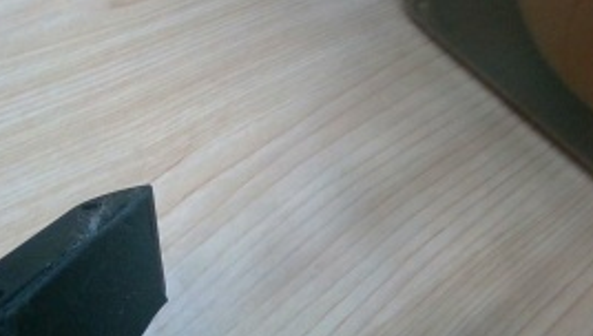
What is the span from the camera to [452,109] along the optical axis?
0.186 metres

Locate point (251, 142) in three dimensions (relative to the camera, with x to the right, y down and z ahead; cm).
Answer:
(-1.6, -0.9, 18.0)

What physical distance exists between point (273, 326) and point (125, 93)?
109 mm

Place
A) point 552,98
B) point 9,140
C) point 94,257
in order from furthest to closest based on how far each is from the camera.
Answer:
point 9,140 > point 552,98 > point 94,257

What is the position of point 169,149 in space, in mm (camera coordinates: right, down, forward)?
(-45, -6, 180)

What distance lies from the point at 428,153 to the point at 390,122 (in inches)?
0.77

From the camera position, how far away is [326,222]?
16.1 centimetres

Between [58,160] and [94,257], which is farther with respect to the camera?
[58,160]

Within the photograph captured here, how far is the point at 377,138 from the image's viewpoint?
0.180m

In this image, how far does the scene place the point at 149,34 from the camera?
0.215m

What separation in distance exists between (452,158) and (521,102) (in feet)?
0.121

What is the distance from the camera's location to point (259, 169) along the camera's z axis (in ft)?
0.569

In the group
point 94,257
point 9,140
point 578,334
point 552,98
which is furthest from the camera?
point 9,140

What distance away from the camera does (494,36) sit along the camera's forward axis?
0.176m

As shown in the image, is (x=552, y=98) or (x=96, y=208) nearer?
(x=96, y=208)

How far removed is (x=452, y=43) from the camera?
0.649 feet

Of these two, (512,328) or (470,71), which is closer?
(512,328)

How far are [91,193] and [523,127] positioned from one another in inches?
6.28

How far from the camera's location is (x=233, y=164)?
0.175 metres

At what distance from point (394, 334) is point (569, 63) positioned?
0.106 m

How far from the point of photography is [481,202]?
162mm

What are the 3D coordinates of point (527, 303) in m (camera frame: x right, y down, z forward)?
(0.073, 0.043, 0.141)

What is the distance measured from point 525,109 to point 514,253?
60mm
